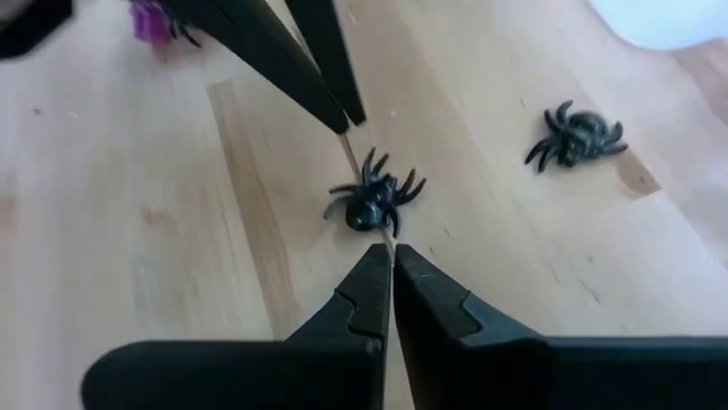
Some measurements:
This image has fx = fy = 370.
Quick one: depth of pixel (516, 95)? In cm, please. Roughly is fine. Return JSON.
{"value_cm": 13}
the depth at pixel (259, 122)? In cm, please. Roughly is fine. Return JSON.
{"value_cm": 15}
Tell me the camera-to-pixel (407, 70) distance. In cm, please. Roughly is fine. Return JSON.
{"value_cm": 14}
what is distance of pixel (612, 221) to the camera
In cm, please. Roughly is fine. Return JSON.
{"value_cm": 11}
